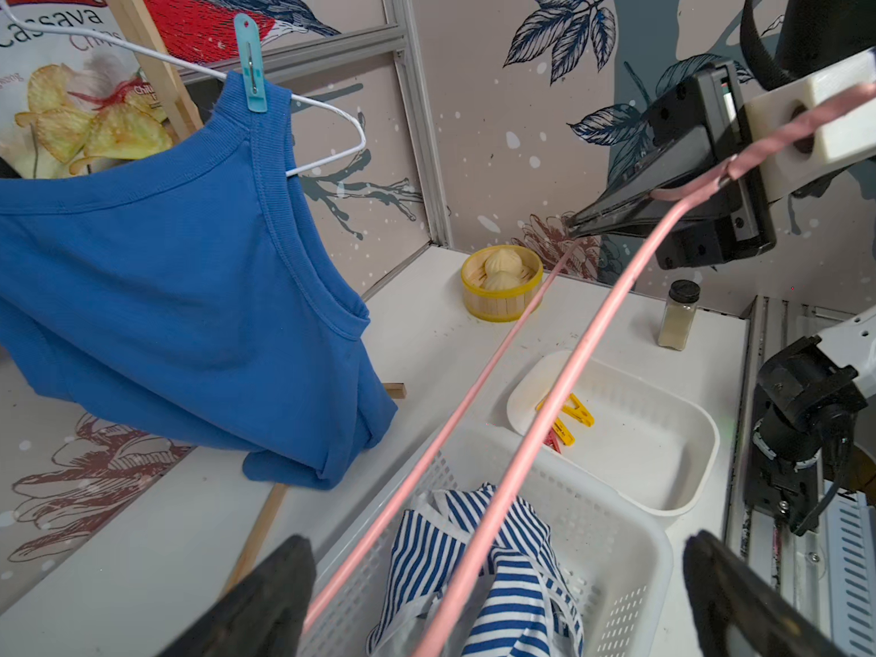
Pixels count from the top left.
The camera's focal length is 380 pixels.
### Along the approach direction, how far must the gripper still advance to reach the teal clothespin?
About 267 millimeters

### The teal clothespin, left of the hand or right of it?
Left

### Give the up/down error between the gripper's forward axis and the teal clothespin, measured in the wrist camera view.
Up 141 millimeters

